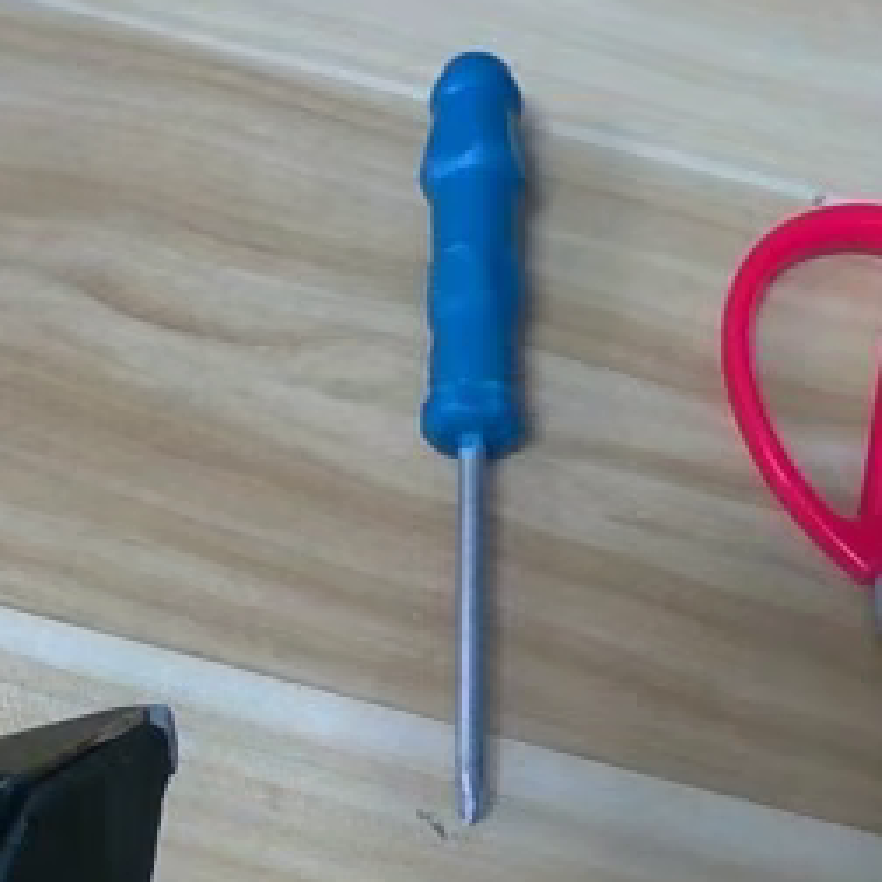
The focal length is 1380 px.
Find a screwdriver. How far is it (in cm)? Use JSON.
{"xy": [474, 169], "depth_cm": 26.7}
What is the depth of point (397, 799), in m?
0.23
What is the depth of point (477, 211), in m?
0.27
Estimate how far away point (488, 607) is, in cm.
24.9
